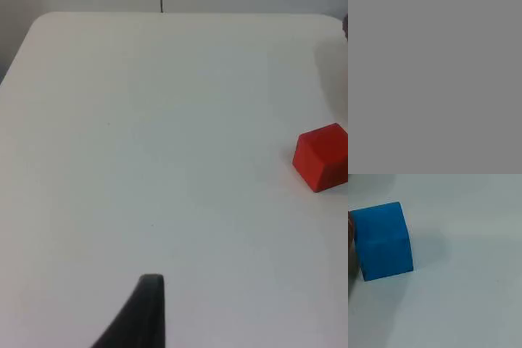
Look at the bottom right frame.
Please determine how far apart the blue cube @ (382, 240) and the spot at pixel (389, 338) are. Measure in mm. Answer in JSON.
=> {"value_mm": 87}
What is the depth value of the blue cube @ (382, 240) in mm? Answer in JSON.
=> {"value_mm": 472}
Give me the difference in range between the spot at pixel (479, 205) and the spot at pixel (389, 338), the first being farther. Measure in mm. Answer in JSON.
=> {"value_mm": 103}
If I'm looking through this camera, how far away is the spot at pixel (446, 282) in mm? Answer in JSON.
=> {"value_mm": 496}
Tell me the distance from the viewpoint to the spot at pixel (358, 223). Measure in mm. Answer in JSON.
=> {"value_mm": 486}
Say whether the spot at pixel (391, 332) is located less than 800 mm from the camera that shot this. Answer in JSON.
=> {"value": true}
what depth is the spot at pixel (519, 283) at
Measure in mm. Answer in JSON.
=> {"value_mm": 490}
How far is the spot at pixel (519, 283) located from the spot at pixel (358, 223) in mm? Answer in JSON.
=> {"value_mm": 160}
